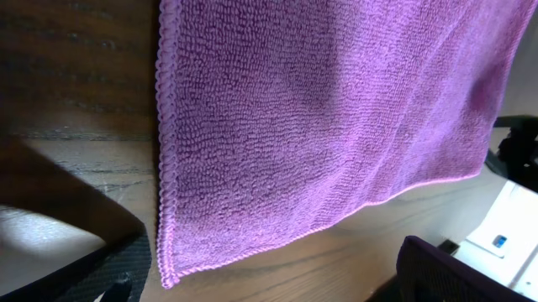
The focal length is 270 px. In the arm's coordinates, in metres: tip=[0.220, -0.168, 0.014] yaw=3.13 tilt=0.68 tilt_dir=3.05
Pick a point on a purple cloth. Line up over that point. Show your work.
Purple cloth: pixel (329, 97)
Spot straight below the gripper: (234, 215)
Offset right in the image ≈ 0.050 m
Offset up in the image ≈ 0.039 m
Image right, in the arm's axes = (cos(yaw), sin(yaw)) = (cos(3.13), sin(3.13)) = (-1.000, 0.012)
Image up, in the arm's axes = (-sin(yaw), cos(yaw)) = (-0.012, -1.000)
Move = offset right · image right + offset up · image up = 0.050 · (-1.000, 0.012) + 0.039 · (-0.012, -1.000) = (-0.050, -0.038) m
Target = tip + move = (0.220, -0.168) + (-0.050, -0.038) = (0.170, -0.206) m
Distance to move = √((-0.050)² + (-0.038)²) = 0.063 m
Already lined up (within 0.02 m)? 0.063 ≥ 0.02, so no
